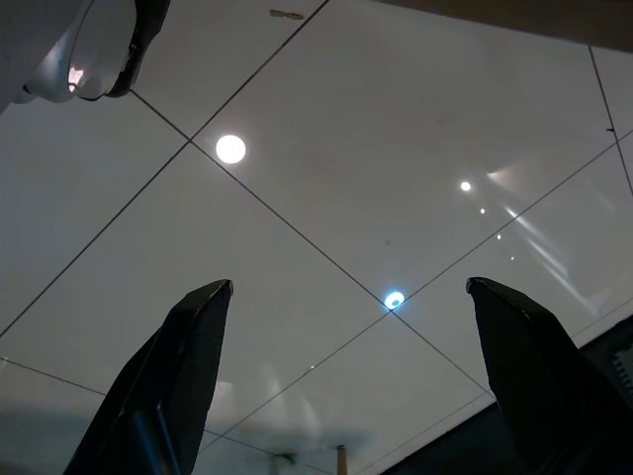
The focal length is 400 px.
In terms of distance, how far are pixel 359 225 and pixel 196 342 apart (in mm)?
726

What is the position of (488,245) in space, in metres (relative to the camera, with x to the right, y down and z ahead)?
(0.380, 0.028, 0.889)

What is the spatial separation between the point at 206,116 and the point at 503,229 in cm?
65.8

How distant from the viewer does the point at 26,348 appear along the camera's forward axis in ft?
2.591

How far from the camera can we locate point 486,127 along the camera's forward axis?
78.1 cm

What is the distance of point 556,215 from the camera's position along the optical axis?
894 mm

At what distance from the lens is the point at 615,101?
803 mm

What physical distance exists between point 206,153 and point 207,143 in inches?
0.67

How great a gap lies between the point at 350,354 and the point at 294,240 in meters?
0.331

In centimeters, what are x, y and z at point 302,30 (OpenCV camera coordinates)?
(-2.1, -30.2, 59.6)

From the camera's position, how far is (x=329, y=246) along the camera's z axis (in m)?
0.805

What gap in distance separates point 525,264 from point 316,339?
51.6cm

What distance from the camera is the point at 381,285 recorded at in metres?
0.869

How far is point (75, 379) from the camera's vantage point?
0.838 m

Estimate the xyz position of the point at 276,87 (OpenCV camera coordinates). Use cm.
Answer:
(-6.3, -22.8, 63.0)

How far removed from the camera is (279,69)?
616mm

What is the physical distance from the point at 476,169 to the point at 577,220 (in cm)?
30.6

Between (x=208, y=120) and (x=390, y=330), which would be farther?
(x=390, y=330)

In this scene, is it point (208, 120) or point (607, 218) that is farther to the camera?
point (607, 218)

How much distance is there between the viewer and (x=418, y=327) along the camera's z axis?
3.094 ft
